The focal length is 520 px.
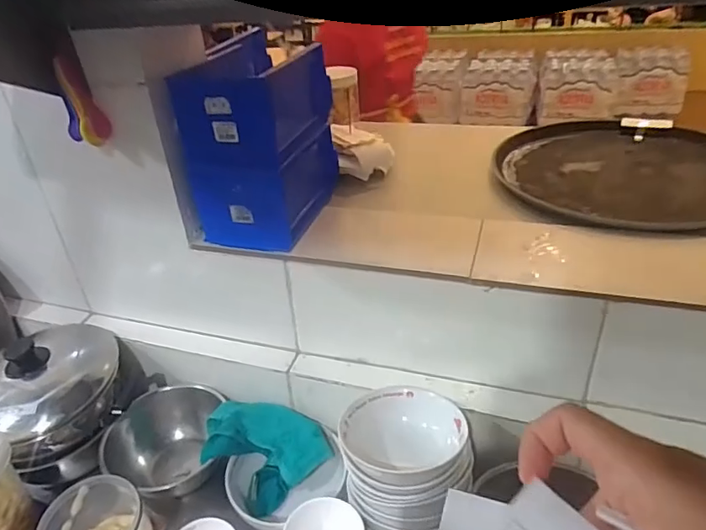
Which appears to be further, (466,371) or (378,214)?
(378,214)

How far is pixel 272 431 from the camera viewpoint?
2.474ft

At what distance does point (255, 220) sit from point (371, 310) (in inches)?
7.78

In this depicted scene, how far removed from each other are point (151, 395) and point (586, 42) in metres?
2.176

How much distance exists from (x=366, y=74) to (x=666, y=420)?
1125mm

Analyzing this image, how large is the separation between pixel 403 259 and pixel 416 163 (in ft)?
0.924

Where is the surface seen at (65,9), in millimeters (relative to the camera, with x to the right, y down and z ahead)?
(-324, -287, 573)

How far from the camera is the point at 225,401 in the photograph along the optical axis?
31.48 inches

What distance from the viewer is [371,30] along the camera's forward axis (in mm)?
1387

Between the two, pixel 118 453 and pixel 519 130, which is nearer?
pixel 118 453

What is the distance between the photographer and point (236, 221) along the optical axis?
70.0 centimetres

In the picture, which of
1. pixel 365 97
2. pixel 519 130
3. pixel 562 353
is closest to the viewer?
pixel 562 353

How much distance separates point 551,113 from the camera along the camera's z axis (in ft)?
6.775

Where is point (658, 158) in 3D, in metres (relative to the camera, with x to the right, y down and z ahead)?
(0.482, -0.168, 0.847)

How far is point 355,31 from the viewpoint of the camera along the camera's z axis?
1363mm

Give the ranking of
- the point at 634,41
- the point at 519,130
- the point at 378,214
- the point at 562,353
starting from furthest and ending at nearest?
the point at 634,41 → the point at 519,130 → the point at 378,214 → the point at 562,353

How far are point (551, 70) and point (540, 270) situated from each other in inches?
64.94

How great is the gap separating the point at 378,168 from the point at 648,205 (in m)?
0.402

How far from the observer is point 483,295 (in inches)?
26.94

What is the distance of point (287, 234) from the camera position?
2.264 ft

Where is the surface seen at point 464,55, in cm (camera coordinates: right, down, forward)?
(46.8, -88.6, 222.5)

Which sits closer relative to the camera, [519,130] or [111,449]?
[111,449]

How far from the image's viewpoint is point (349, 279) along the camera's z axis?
0.688 m
